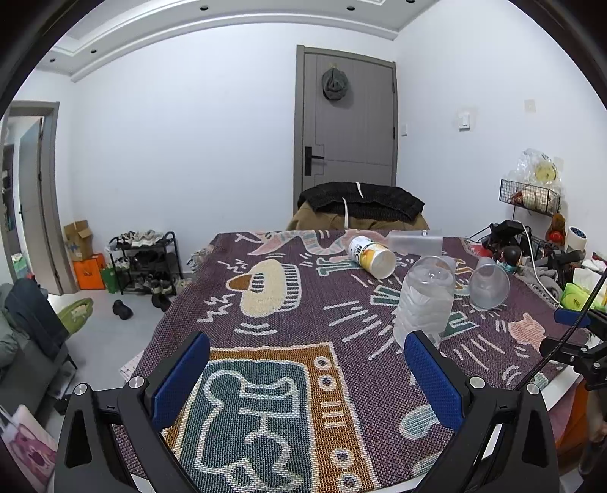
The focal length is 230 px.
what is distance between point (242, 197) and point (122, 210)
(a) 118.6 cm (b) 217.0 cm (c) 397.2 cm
a
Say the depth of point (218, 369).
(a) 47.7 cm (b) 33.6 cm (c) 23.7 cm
c
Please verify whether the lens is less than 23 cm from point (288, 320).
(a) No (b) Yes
a
